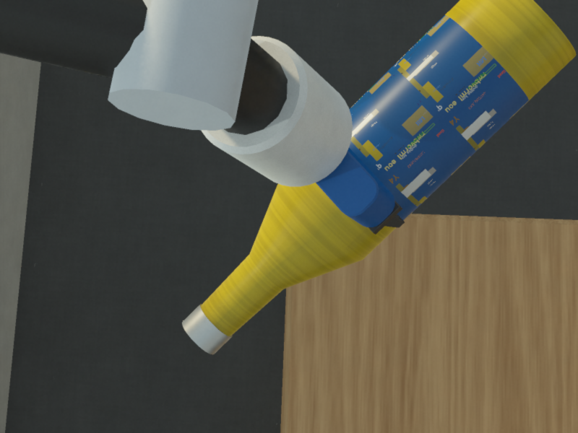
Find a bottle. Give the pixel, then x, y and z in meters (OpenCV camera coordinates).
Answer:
(399,147), at (0.067, -0.042, 0.696)

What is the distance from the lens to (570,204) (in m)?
1.56

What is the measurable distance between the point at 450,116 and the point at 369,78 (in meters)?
0.91

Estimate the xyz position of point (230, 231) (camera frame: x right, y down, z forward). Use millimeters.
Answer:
(-80, 20, 1552)

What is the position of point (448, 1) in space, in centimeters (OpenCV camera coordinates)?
(22.5, -30.5, 161.3)

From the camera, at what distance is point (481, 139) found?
71.1 centimetres

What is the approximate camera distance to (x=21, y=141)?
4.950ft

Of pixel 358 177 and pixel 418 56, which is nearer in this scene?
pixel 358 177

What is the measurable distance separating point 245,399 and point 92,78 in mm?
493

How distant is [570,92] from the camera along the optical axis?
1.59 metres

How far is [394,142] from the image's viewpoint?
2.282 feet

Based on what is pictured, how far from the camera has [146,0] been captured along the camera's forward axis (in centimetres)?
48.5

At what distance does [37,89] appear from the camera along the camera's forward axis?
158.7 centimetres

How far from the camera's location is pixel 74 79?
159.2 centimetres

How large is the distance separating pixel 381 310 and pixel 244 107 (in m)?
0.56

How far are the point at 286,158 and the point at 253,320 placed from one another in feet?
3.16

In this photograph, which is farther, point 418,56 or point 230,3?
point 418,56
